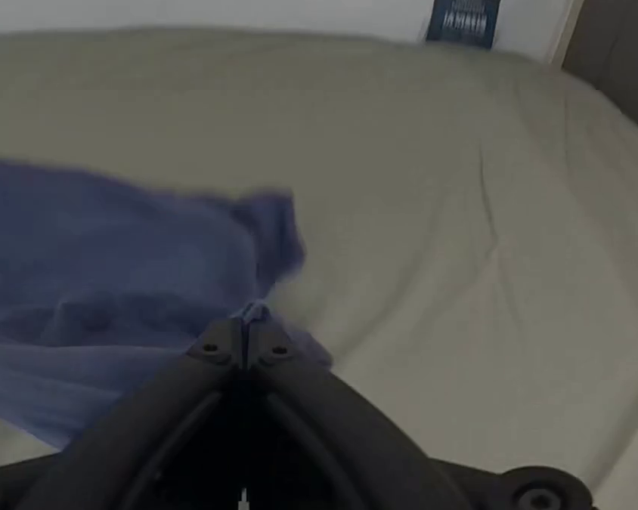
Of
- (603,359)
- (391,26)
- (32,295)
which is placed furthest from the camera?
(391,26)

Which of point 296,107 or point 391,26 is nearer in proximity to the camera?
point 296,107

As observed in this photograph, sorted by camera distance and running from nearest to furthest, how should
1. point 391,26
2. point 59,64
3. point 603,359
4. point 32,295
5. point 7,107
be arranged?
point 32,295 → point 603,359 → point 7,107 → point 59,64 → point 391,26

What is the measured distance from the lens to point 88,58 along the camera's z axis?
0.585m

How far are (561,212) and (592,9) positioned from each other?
2.008 feet

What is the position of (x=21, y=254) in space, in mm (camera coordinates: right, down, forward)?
(-256, 13, 318)

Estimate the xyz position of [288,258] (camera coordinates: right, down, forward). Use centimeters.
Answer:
(-2.8, 0.4, 39.3)

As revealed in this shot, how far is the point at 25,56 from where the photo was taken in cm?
56.9

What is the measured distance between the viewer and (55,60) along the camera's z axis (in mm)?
570

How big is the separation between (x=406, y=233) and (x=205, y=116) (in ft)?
0.972

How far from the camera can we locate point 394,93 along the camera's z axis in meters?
0.644

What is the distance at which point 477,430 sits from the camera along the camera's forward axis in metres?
0.320

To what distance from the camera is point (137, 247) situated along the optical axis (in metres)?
0.346

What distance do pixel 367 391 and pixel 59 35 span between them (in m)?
0.797

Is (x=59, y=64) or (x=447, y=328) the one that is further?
(x=59, y=64)

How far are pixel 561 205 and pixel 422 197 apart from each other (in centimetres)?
19.5

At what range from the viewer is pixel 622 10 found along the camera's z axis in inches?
25.82

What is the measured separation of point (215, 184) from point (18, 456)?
32.2 cm

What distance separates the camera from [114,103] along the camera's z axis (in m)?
0.510

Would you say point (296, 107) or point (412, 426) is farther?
point (296, 107)

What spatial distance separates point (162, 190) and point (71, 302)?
170 millimetres

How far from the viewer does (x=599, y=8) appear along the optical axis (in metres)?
0.716

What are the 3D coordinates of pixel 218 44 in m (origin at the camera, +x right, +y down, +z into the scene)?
(-0.173, -0.368, 0.676)
